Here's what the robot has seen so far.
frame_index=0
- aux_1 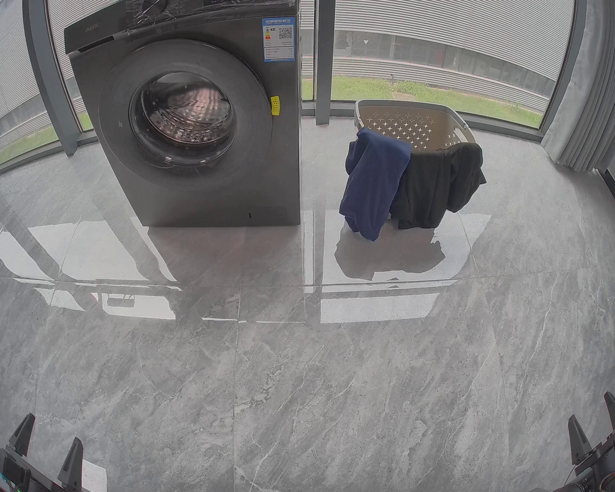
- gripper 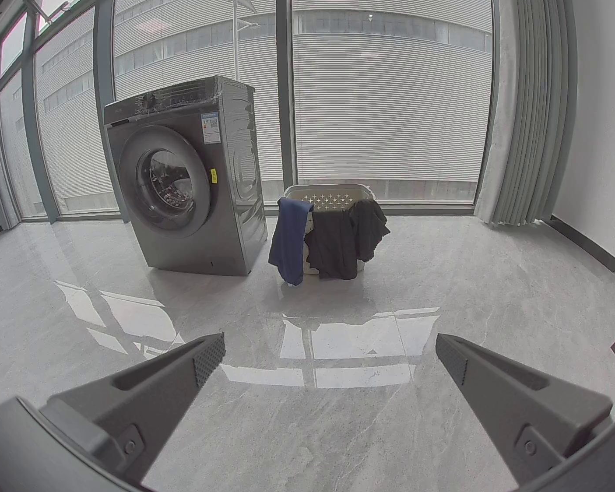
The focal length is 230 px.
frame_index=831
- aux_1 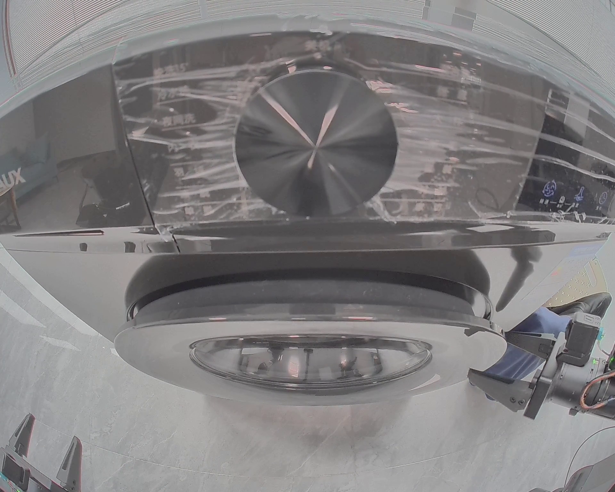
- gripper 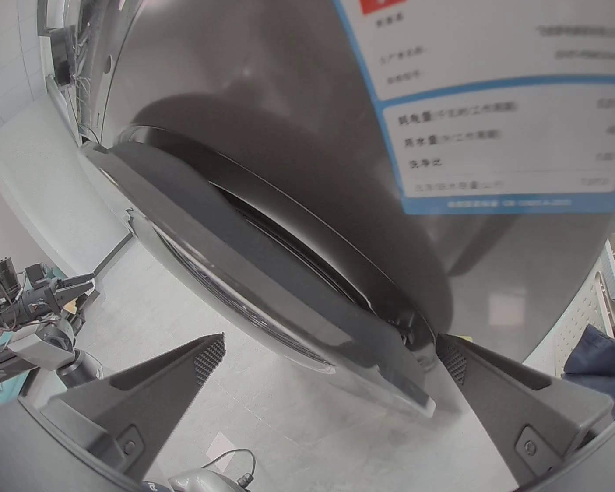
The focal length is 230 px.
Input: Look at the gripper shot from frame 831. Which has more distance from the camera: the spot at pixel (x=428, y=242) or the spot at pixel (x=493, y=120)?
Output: The spot at pixel (x=428, y=242)
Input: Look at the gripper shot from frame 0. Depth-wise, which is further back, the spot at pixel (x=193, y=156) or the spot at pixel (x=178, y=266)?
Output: The spot at pixel (x=178, y=266)
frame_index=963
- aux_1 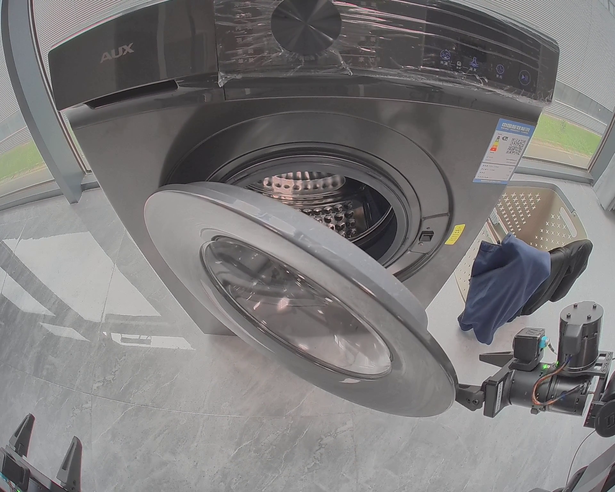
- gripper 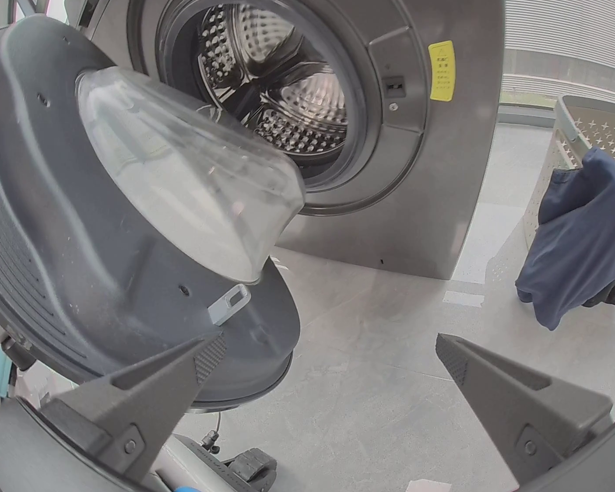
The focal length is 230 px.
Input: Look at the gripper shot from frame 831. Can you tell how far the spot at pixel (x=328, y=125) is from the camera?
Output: 6.2cm
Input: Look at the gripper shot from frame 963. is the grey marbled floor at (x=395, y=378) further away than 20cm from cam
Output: Yes
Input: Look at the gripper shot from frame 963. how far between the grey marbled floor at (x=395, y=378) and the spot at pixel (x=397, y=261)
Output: 25.8cm
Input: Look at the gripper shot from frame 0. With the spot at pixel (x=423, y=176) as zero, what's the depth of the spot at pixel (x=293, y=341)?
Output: -74.3cm
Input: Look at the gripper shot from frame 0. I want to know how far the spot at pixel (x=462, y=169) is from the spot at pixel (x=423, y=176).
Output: 33.1cm
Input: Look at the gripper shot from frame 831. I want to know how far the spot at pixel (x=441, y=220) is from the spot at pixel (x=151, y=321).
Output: 164.7cm
